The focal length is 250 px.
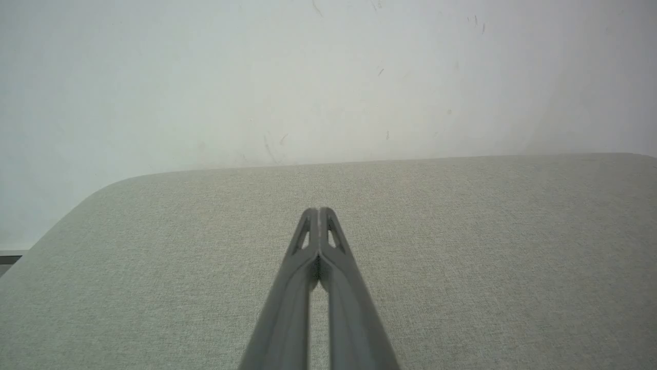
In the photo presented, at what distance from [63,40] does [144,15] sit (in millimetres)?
174

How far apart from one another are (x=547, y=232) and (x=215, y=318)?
34.0 centimetres

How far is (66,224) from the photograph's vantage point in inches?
13.07

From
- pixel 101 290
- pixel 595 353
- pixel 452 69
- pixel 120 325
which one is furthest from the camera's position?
pixel 452 69

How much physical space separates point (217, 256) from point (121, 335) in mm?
96

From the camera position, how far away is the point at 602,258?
0.760ft

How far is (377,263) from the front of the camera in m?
0.243

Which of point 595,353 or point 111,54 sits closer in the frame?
point 595,353

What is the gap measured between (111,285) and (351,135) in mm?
471

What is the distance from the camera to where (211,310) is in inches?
8.36

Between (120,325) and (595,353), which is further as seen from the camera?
(120,325)

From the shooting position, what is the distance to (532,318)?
0.628 feet

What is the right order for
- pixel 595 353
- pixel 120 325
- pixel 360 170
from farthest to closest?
1. pixel 360 170
2. pixel 120 325
3. pixel 595 353

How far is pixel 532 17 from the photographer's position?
0.439m

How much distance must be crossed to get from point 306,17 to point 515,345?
510mm

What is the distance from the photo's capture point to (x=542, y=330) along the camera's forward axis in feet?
0.603

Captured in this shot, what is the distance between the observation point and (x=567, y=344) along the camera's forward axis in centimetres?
17.5

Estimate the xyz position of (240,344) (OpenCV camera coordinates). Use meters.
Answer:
(-0.064, 0.126, 0.189)

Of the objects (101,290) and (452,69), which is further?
(452,69)

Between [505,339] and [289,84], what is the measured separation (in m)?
0.493

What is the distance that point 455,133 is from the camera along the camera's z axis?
0.574 m

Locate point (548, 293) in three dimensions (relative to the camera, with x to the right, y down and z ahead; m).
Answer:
(0.189, 0.098, 0.206)

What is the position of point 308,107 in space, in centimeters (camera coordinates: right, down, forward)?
(-3.7, -15.0, 53.5)
